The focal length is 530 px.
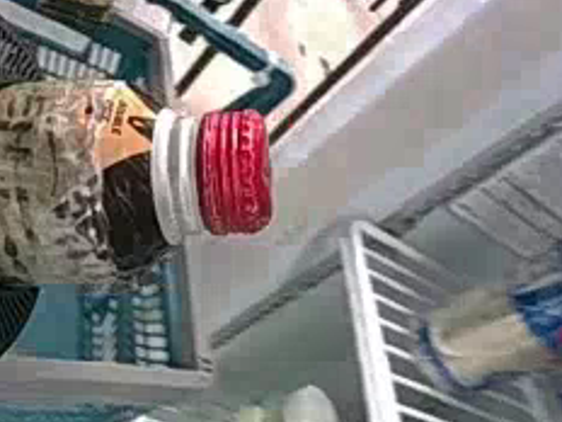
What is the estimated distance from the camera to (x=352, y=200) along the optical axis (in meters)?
0.37

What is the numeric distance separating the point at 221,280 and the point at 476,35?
10.15 inches

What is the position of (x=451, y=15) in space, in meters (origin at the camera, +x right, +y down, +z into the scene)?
(0.089, -0.103, 0.287)

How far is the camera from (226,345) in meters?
0.51

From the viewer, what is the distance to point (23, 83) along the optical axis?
0.478 ft

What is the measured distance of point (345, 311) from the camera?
462mm

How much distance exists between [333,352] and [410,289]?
0.17 meters

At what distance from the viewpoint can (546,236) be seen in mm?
402

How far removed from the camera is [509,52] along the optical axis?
0.959ft

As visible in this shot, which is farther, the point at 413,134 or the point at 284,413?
the point at 284,413

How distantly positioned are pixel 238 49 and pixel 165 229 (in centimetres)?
17.2

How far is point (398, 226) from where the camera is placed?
386 millimetres

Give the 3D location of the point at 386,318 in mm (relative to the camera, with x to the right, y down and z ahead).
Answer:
(60, 63, 325)

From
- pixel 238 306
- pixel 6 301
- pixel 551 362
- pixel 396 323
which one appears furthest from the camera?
pixel 238 306

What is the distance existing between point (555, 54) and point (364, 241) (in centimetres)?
15.2

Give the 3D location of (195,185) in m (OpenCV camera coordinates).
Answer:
(-0.022, -0.007, 0.132)

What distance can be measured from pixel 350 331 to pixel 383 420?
0.21 meters

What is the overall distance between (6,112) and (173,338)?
163 mm

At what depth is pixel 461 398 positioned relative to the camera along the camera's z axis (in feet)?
1.06

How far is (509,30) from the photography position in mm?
283

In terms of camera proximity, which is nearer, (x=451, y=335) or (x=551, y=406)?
(x=451, y=335)

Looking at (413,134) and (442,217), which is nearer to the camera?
(413,134)

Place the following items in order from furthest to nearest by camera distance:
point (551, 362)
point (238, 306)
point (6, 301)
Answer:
point (238, 306) > point (551, 362) > point (6, 301)
